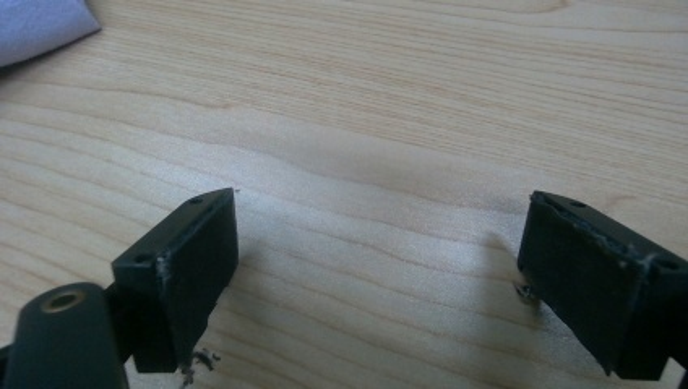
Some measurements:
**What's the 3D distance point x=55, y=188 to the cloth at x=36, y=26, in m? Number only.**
0.070

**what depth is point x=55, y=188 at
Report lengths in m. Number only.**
0.113

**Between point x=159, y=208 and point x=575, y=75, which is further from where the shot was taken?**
point x=575, y=75

